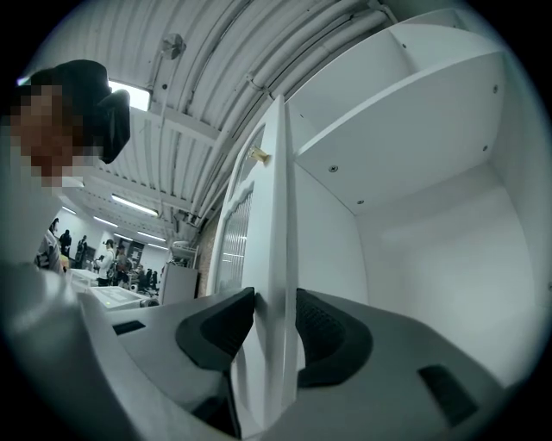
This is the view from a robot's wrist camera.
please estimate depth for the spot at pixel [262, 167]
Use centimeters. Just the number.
16.3
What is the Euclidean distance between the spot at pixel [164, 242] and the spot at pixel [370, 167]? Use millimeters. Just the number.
5950
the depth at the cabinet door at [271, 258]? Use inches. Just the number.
4.3
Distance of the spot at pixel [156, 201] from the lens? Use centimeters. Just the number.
222.0
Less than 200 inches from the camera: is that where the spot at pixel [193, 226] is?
Yep
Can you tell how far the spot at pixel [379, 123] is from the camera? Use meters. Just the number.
0.114
